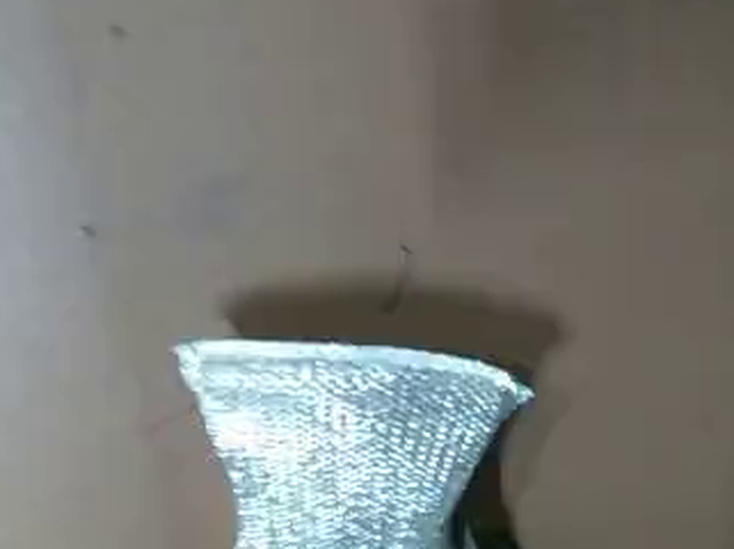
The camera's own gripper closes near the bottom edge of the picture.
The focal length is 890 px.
Query: Do you know how far the fingertips are from the sponge at pixel 346,504?
[1] 43.2 cm
[2] 6.3 cm
[3] 11.9 cm
[4] 22.7 cm
Result: 3
